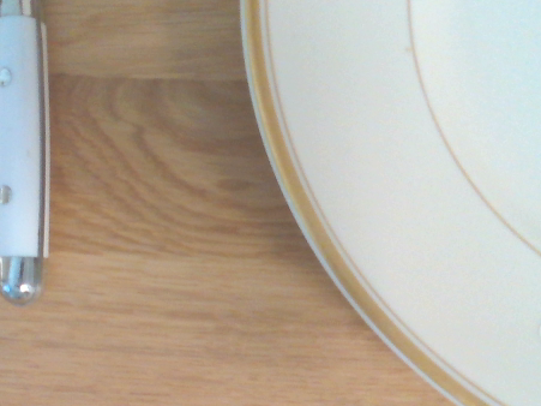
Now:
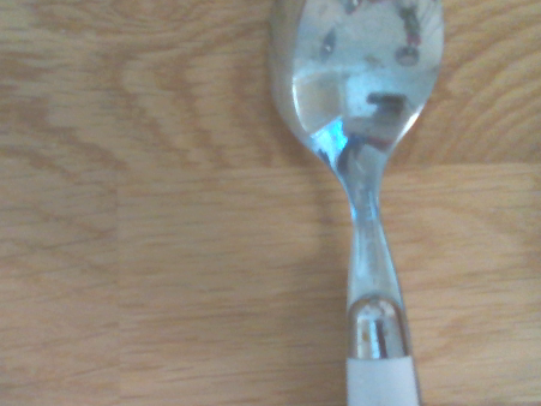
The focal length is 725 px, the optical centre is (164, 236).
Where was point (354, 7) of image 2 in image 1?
out of view
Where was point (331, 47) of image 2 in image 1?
out of view
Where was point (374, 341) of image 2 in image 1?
[12, 5]
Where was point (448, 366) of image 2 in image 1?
[84, 49]
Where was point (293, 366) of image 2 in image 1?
out of view
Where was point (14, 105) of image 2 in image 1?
out of view
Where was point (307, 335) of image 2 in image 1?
out of view
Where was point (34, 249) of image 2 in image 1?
out of view
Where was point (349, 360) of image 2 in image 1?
out of view
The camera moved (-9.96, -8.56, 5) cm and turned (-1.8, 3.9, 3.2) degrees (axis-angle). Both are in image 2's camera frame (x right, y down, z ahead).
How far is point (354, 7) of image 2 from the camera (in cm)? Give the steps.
Match in image 1: out of view, so can't triangulate
Estimated depth ≈ 14.0 cm
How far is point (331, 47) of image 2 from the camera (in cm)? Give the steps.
Match in image 1: out of view, so can't triangulate
Estimated depth ≈ 14.2 cm
